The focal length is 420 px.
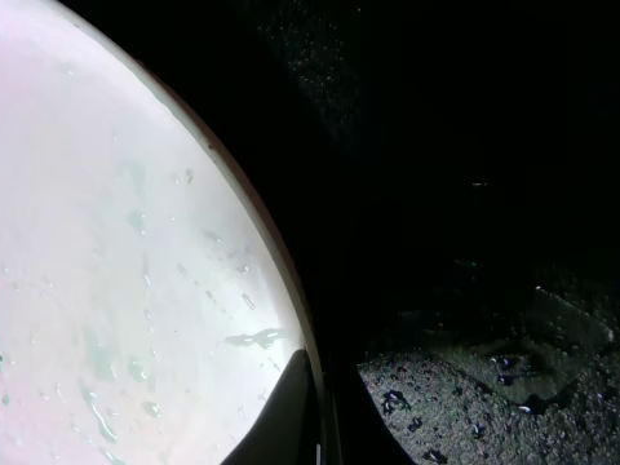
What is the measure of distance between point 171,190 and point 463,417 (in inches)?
3.42

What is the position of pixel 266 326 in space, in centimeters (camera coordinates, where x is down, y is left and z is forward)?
(2.2, 1.0, 9.9)

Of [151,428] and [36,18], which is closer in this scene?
[36,18]

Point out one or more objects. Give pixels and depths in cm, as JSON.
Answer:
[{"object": "plate", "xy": [74, 258], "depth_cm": 11.3}, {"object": "wet black tray floor", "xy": [526, 362], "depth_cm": 9.0}]

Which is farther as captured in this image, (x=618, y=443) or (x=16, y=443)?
(x=16, y=443)

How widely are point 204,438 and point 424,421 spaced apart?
6.0 cm

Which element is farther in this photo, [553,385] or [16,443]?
[16,443]

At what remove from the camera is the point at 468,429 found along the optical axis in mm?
99

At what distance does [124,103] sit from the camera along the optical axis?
0.093m

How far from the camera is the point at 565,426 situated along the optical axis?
0.092 metres

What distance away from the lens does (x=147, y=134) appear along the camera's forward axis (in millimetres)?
93

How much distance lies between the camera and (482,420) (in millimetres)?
97

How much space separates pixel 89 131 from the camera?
0.098 m

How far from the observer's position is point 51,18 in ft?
0.303

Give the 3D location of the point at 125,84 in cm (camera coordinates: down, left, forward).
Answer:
(-3.2, 4.0, 9.1)

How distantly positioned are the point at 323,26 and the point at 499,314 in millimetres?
70

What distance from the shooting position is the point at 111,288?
0.366ft

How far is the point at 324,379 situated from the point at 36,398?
10.7 centimetres
